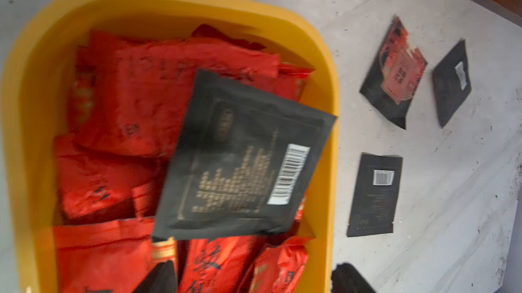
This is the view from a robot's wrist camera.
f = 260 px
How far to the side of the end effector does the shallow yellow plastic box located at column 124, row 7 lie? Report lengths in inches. 2.2 inches to the left
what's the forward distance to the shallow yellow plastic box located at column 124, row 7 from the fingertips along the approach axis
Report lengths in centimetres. 6.1 centimetres
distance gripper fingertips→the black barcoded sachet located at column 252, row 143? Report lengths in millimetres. 58 millimetres
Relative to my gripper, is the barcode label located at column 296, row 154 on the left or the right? right
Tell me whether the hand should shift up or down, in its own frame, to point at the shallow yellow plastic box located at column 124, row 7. up
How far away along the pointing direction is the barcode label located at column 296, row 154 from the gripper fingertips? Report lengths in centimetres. 6.5 centimetres
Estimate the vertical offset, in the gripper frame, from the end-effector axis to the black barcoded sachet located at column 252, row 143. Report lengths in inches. 0.9 inches up
